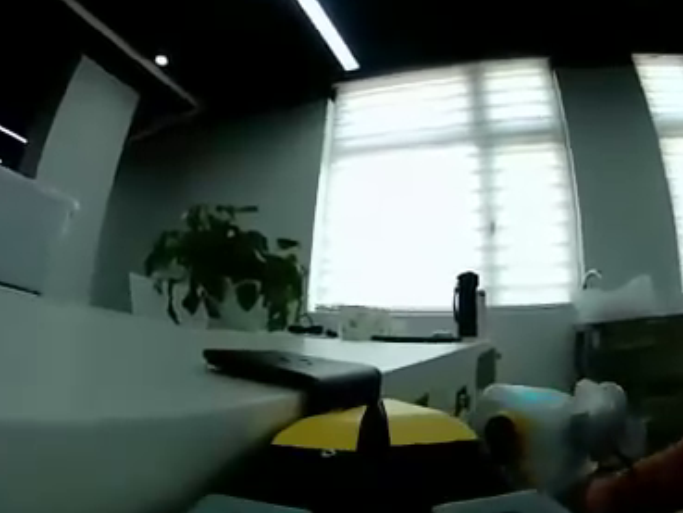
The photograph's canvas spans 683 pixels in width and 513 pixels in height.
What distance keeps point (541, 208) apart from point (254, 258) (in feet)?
6.230

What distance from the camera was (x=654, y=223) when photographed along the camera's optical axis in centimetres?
179.6

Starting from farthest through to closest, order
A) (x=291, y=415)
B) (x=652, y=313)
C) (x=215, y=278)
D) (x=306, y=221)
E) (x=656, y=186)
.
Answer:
1. (x=306, y=221)
2. (x=656, y=186)
3. (x=652, y=313)
4. (x=215, y=278)
5. (x=291, y=415)

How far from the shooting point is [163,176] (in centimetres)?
350.4

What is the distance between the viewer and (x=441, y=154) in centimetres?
249.9

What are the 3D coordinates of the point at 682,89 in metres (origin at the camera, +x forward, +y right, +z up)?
(1.801, 2.431, 1.126)

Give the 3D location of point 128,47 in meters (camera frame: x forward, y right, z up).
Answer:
(2.424, -1.730, 1.572)

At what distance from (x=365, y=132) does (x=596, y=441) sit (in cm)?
281.0

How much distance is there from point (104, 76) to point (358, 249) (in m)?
2.554

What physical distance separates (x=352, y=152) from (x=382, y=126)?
0.290 m

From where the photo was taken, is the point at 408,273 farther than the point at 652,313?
Yes

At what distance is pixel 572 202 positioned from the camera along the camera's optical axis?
207.4cm

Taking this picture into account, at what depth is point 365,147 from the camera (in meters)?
2.743

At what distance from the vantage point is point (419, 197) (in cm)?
249.6

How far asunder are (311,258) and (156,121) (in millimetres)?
2569

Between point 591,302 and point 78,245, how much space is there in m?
3.377

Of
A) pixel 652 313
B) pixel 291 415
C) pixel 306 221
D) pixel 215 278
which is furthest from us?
pixel 306 221

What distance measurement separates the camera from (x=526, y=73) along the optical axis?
92.85 inches

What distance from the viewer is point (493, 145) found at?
236.3cm

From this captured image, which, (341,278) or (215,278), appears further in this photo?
(341,278)

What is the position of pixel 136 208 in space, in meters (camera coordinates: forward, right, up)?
(3.563, -2.096, 0.433)

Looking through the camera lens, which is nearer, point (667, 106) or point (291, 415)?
point (291, 415)

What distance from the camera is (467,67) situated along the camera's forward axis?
255.5 cm
